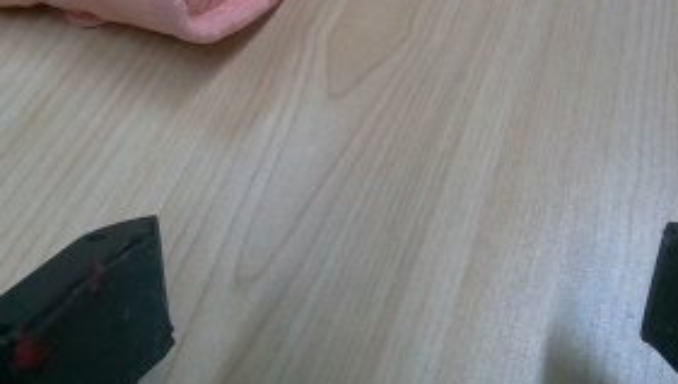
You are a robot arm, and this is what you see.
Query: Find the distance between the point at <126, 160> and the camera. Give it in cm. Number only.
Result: 14.2
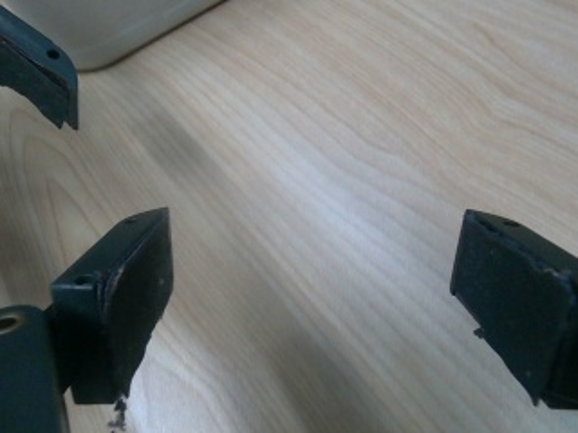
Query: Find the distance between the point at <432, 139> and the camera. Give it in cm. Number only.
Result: 17.6
